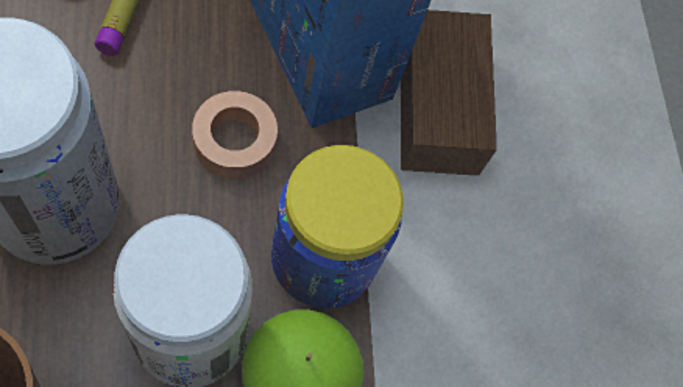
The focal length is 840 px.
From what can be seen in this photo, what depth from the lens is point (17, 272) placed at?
0.51 m

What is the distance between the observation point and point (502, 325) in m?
0.54

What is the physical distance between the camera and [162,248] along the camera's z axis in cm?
40.5

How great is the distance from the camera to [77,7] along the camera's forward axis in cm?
58.9

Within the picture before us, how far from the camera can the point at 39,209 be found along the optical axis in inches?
16.94

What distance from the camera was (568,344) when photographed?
1.776 ft

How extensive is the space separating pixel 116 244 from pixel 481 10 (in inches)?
12.32

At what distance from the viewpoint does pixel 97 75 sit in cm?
57.0

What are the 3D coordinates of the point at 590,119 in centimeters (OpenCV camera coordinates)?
(17.1, -5.1, 60.8)

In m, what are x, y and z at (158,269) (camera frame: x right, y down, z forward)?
(-0.089, 0.037, 0.401)

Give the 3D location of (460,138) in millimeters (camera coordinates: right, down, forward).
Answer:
(74, -34, 543)

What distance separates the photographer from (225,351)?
436 mm

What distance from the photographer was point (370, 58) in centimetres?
52.0
